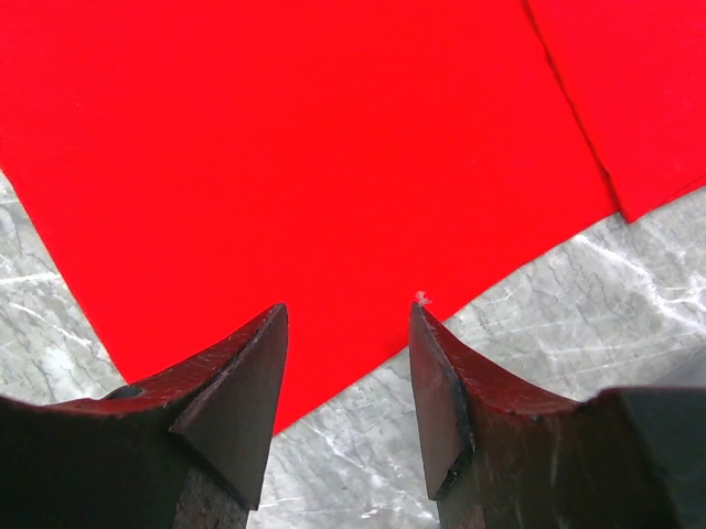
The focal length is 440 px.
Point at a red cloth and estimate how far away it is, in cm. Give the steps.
Position in the image: (214, 160)
Edge pixels: (30, 214), (607, 214)
Span in the image = 607 - 30 = 577 px
Physical span ≈ 31.1 cm
Distance = focal length · physical span / span in the image = 440 · 31.1 / 577 = 23.7 cm
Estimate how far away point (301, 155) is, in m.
0.23
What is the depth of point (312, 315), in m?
0.24
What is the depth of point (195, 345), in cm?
23.5
